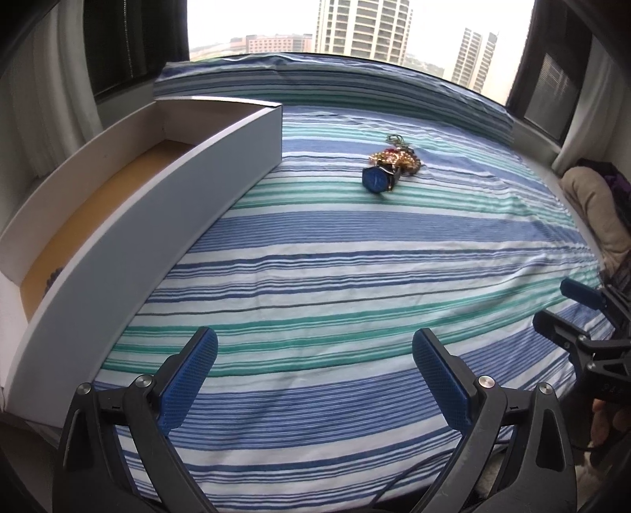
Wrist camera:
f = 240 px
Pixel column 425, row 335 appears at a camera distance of 4 inches.
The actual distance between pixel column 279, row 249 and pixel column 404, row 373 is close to 7 inches.
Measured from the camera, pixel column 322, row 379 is 7 inches away.
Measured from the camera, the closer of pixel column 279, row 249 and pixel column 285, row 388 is pixel column 285, row 388.
